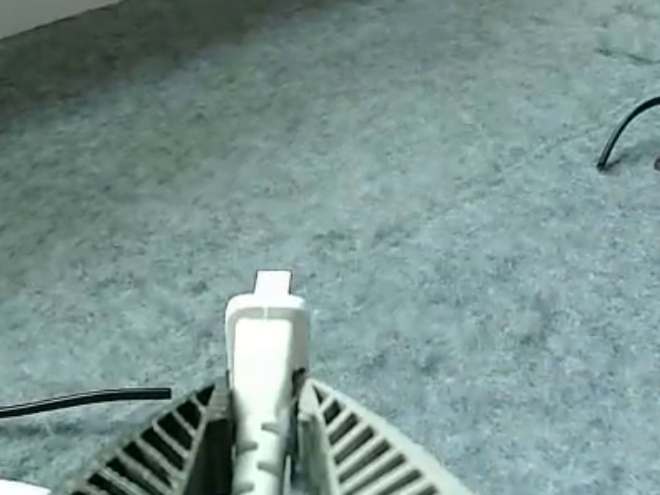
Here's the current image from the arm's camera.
Give me the range from the camera to the surface at (219, 437).
A) 31.3 cm B) 19.1 cm C) 11.6 cm
Answer: C
Give me the range from the camera to the surface at (478, 127).
A) 24.2 cm B) 39.7 cm
Answer: B
Give me the range from the camera to the surface at (39, 370).
A) 37.8 cm B) 25.7 cm
Answer: B
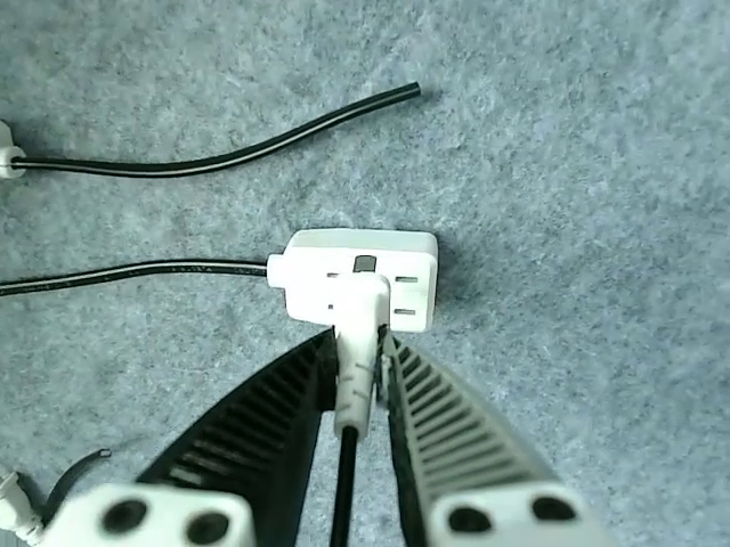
Give me the range from the camera to the surface at (591, 211).
A) 30.8 cm B) 17.0 cm
Answer: B
Give me the range from the camera to the white outlet socket located at (408, 294).
A) 83.4 cm B) 16.1 cm C) 48.2 cm D) 27.9 cm
Answer: B
Give me the range from the camera to the surface at (460, 397).
A) 10.3 cm B) 48.9 cm C) 22.5 cm D) 106.2 cm
Answer: A
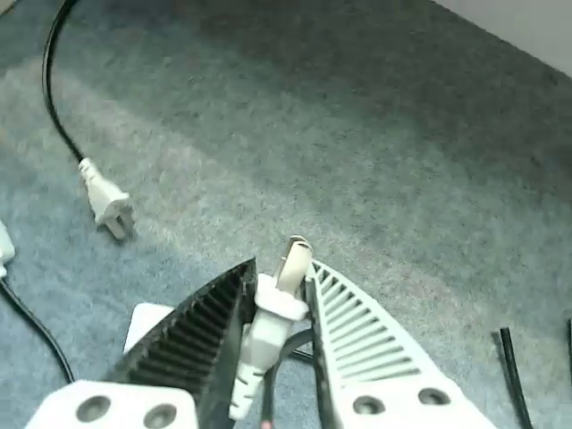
Give me the range from the camera to the white plug located at (268, 308).
A) 17.1 cm B) 11.8 cm
Answer: B
Give me the range from the camera to the surface at (133, 238).
A) 41.1 cm B) 9.7 cm C) 15.7 cm D) 25.4 cm
Answer: D
Give me the range from the camera to the carpet located at (402, 134).
A) 12.8 cm B) 27.8 cm
Answer: B
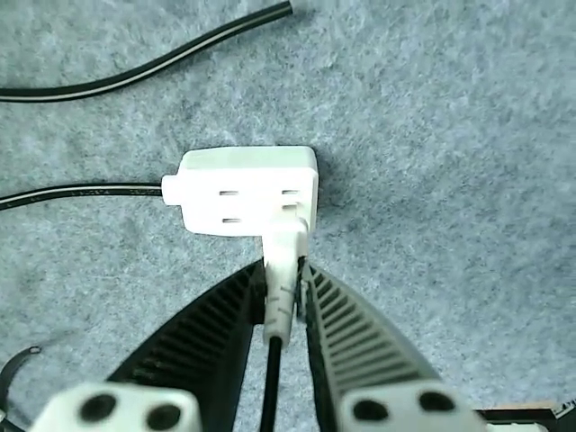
Give me the range from the camera to the white outlet block located at (243, 184).
A) 8.8 cm B) 14.0 cm
Answer: B
Give me the range from the camera to the surface at (129, 13).
A) 24.9 cm B) 12.7 cm
Answer: B
Give me the range from the camera to the surface at (527, 92).
A) 6.7 cm B) 14.2 cm C) 3.1 cm
Answer: B
